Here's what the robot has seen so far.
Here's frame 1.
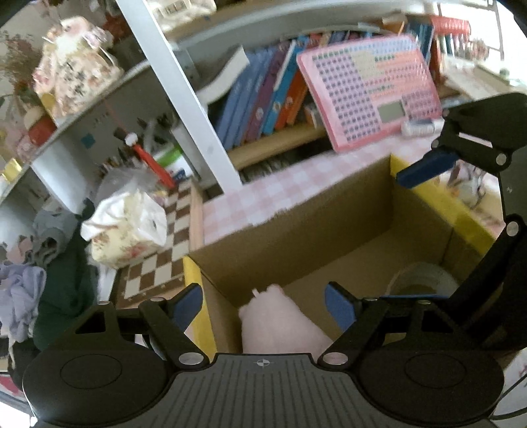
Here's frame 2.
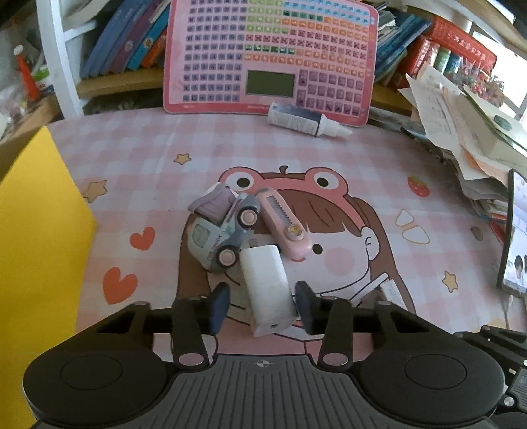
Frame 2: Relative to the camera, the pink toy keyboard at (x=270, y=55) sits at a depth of 29 cm.
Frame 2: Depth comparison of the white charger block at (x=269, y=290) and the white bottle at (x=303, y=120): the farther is the white bottle.
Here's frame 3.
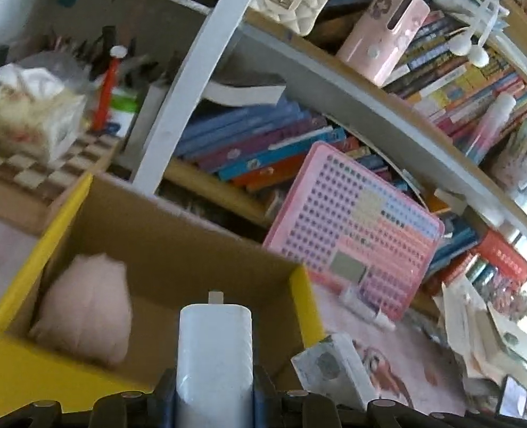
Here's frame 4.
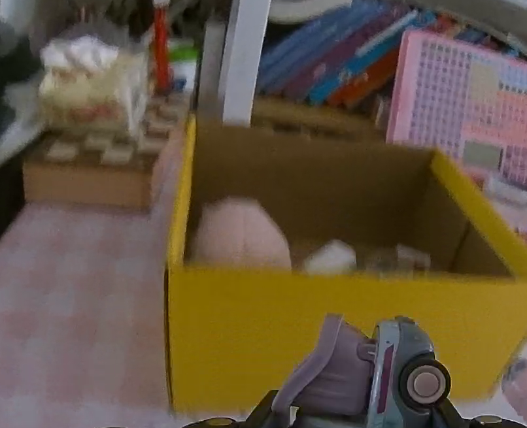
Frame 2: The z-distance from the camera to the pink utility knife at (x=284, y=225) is 21 cm.
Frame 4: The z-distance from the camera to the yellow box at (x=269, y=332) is 26 cm.
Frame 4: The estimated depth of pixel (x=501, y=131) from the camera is 69 cm.
